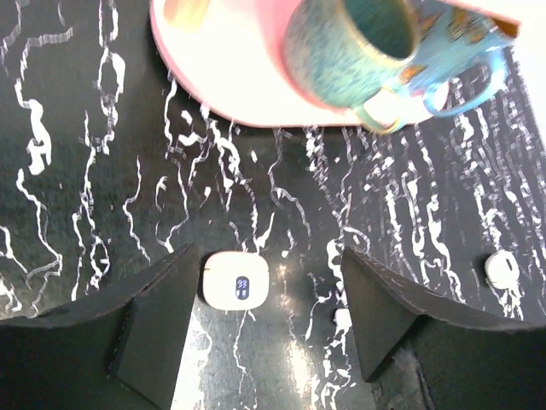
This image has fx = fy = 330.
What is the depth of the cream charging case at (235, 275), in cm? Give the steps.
Real size ~ 4.4 cm
Edge pixels: (235, 251), (235, 309)
Size in the image = 309 - 251 = 58 px
Distance from the camera = focal length * real size / size in the image = 330 * 4.4 / 58 = 25.0 cm
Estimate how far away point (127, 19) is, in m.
0.282
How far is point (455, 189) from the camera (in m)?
0.467
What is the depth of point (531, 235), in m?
0.547
